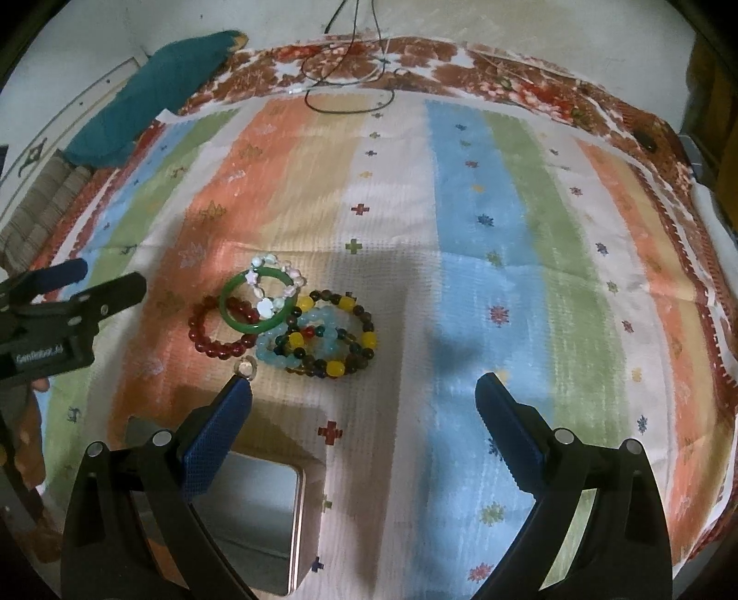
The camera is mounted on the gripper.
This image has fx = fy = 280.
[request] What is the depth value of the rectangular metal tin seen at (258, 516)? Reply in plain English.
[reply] Looking through the camera, the rectangular metal tin seen at (258, 516) is about 115 mm away.
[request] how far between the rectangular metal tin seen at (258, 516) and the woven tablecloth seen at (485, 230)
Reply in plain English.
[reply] Going straight from the rectangular metal tin seen at (258, 516) to the woven tablecloth seen at (485, 230) covers 319 mm.
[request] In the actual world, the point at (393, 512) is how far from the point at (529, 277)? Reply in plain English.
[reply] The vector from the point at (393, 512) to the point at (529, 277) has a length of 248 mm.
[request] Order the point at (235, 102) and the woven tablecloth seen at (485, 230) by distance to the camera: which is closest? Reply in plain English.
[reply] Comparing the point at (235, 102) with the woven tablecloth seen at (485, 230), the nearer to the camera is the woven tablecloth seen at (485, 230).
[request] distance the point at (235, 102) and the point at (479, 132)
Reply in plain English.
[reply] Measured in 3D, the distance from the point at (235, 102) to the point at (479, 132) is 537 mm.
